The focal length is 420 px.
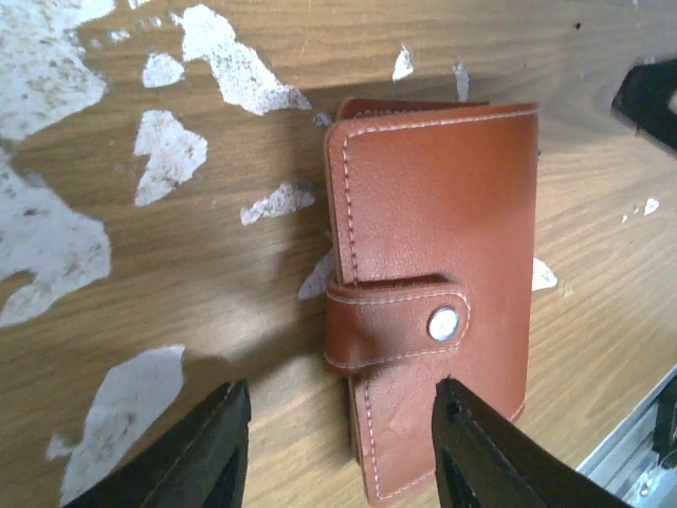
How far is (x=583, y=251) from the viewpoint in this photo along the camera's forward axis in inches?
7.44

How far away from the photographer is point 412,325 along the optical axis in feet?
0.338

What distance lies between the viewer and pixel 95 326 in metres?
0.079

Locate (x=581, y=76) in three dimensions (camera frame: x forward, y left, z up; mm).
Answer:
(160, -95, 71)

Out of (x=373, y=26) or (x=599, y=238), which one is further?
(x=599, y=238)

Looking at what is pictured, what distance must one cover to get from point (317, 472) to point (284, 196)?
0.081 meters

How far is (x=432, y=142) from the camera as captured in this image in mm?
96

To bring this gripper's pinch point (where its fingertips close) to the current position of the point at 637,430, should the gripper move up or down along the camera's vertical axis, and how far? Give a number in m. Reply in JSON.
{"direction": "down", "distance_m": 0.086}

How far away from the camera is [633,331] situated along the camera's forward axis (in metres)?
0.247

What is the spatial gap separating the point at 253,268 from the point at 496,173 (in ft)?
0.224

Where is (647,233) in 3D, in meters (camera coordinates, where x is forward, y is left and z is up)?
(0.230, -0.174, 0.014)

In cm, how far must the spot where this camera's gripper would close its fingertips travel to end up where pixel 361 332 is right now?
1.8

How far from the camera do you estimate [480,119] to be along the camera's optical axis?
0.336 ft

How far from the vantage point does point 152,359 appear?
0.087m

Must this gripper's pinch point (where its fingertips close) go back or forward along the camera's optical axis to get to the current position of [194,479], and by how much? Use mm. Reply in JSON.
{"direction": "back", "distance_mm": 27}

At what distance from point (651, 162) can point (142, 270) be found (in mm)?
246

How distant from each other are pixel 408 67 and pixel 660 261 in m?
0.232

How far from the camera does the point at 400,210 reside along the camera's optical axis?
0.096m

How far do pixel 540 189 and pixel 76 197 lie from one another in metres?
0.151

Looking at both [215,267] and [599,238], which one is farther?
[599,238]

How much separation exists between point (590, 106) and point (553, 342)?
0.103m

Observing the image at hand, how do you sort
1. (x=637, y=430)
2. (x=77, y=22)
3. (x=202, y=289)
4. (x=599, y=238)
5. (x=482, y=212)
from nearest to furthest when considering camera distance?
(x=77, y=22) < (x=202, y=289) < (x=482, y=212) < (x=599, y=238) < (x=637, y=430)

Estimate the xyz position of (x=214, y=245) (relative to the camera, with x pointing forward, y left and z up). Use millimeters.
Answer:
(90, 27, 3)

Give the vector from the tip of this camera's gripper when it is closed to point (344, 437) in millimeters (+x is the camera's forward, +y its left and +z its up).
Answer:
(29, -1, -19)

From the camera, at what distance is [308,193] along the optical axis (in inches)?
3.96

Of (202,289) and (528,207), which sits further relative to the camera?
(528,207)

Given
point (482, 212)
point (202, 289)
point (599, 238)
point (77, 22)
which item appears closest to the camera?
point (77, 22)
